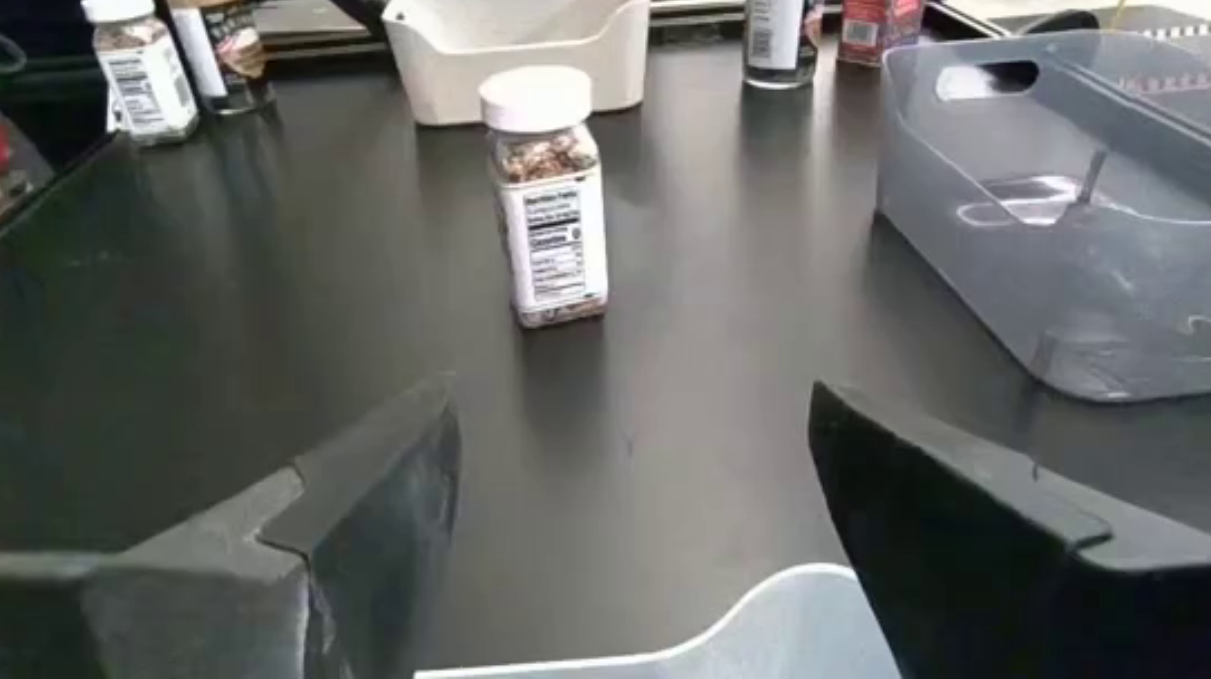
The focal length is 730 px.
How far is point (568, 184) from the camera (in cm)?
30.2
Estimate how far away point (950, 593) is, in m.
0.073
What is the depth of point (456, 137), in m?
0.551
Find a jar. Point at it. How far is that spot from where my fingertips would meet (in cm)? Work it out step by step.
Where the fingertips would meet: pixel (638, 409), depth ≈ 10.9 cm
Jar: pixel (546, 166), depth ≈ 29.7 cm
Forward = object depth − fingertip depth = 29.7 − 10.9 = 18.8 cm
Right of the fingertips ≈ -2.0 cm
Down from the fingertips ≈ -6.7 cm
Total distance = √(forward² + right² + down²) = √(18.8² + (-2.0)² + (-6.7)²) = 20.1 cm
